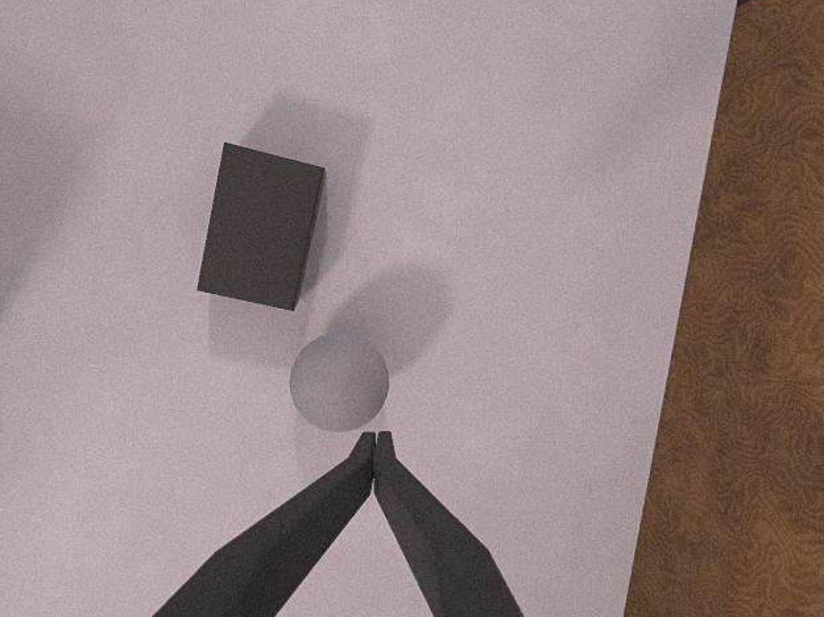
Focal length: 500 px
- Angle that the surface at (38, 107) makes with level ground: 0°
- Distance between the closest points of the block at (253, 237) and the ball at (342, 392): 15 mm
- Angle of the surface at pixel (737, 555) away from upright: 0°
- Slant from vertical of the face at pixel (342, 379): 68°
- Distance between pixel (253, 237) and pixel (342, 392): 71 mm
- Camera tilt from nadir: 13°
